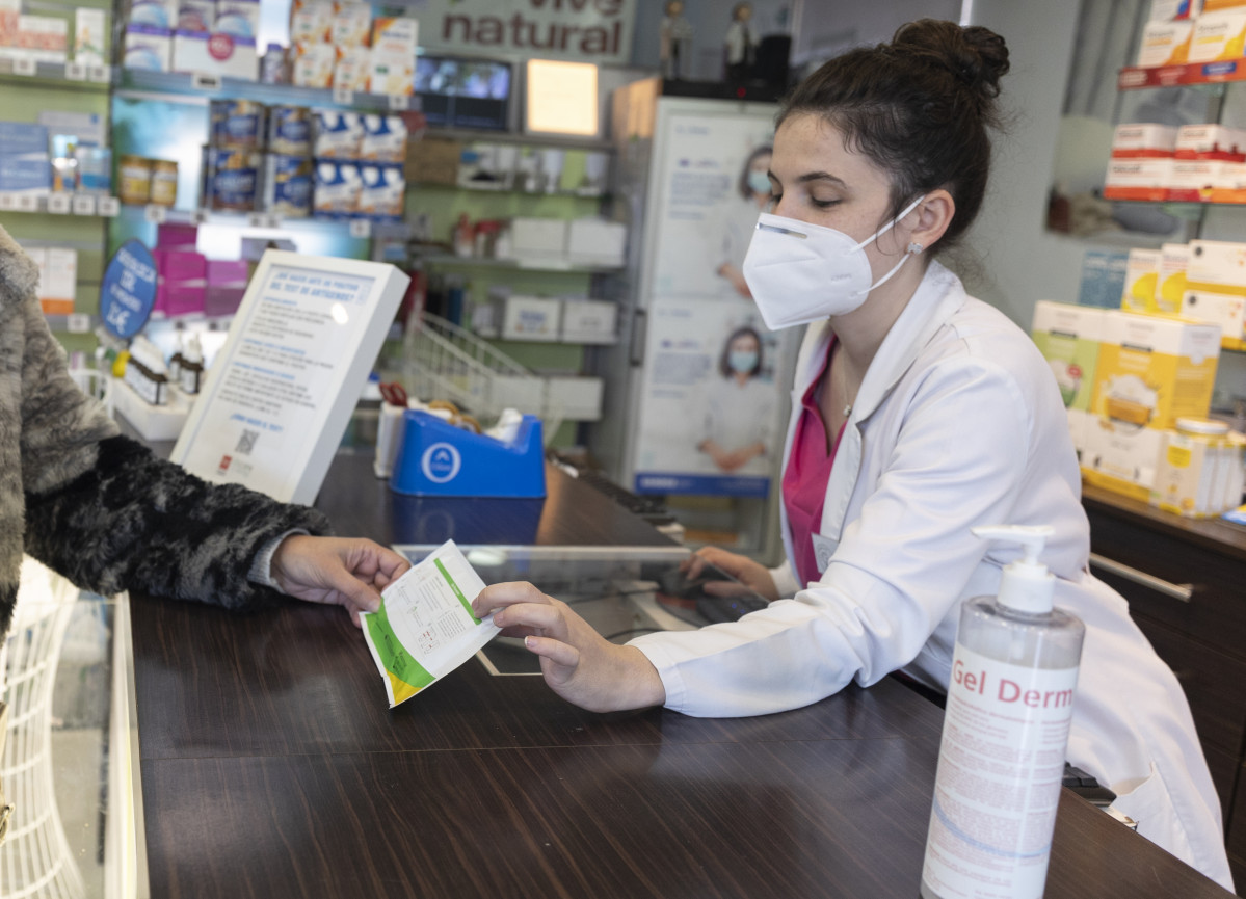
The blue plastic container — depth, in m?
2.09 m
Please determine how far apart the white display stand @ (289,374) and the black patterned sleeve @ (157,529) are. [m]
0.30 m
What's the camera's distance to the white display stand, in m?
1.89 m
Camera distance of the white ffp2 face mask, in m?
1.75 m
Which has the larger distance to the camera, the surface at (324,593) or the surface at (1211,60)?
the surface at (1211,60)
